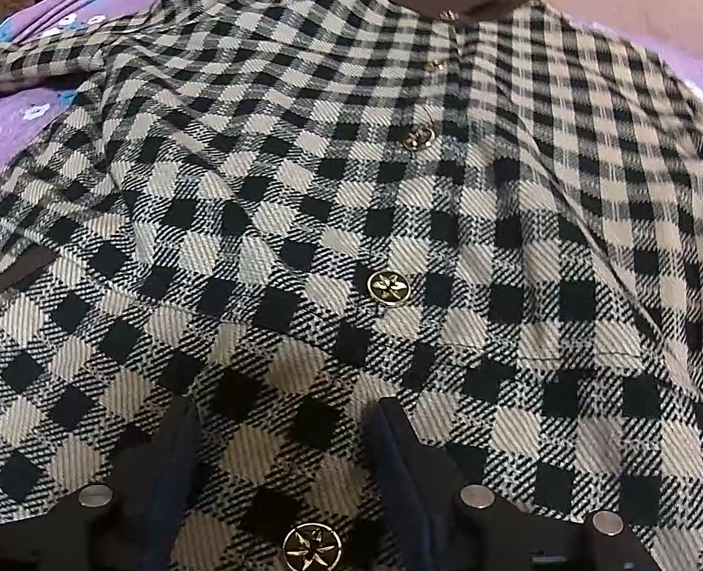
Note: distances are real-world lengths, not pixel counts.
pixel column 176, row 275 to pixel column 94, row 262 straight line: 4 centimeters.
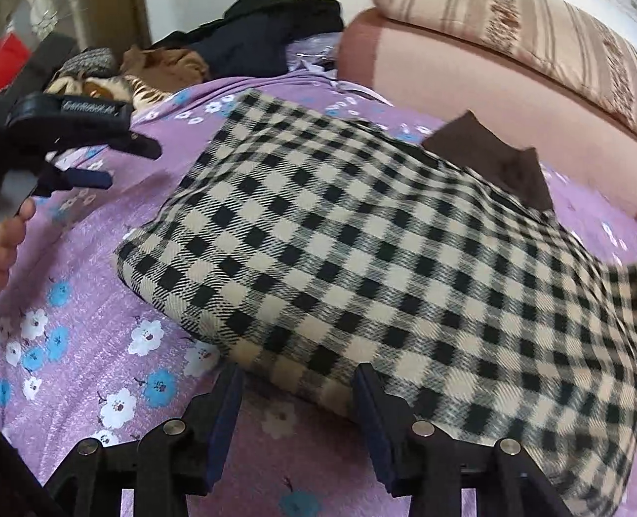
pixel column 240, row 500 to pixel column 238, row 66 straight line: 61 centimeters.
